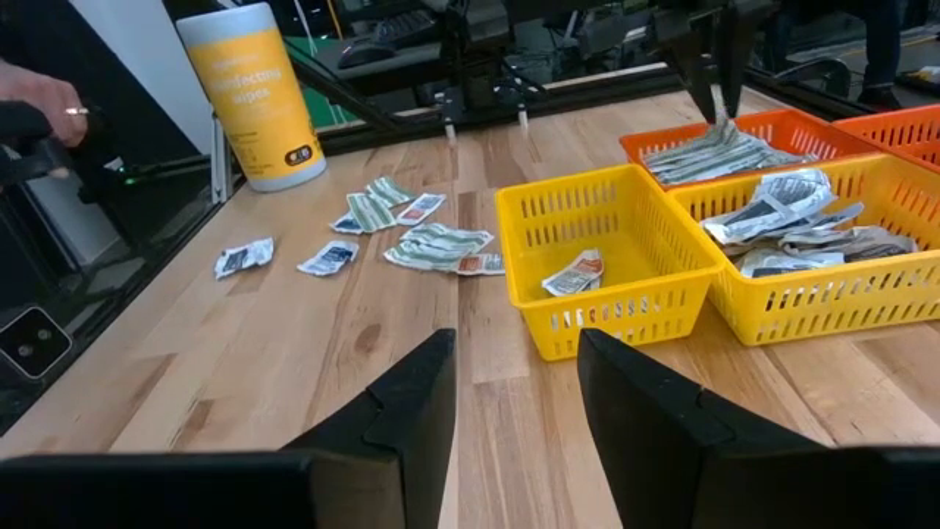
Move the end effector until it points at the orange basket near (795, 131) — how far in each direction, sideways and vertical? (Unit: millimeters) -> Translate 257mm to the right and 21mm up.
how much to nudge the hand left or right for the yellow basket near (605, 210)
(Unit: millimeters) -> About 91mm to the right, I think.
so is the white packet near (250, 256) left of the tool tip or what -> Yes
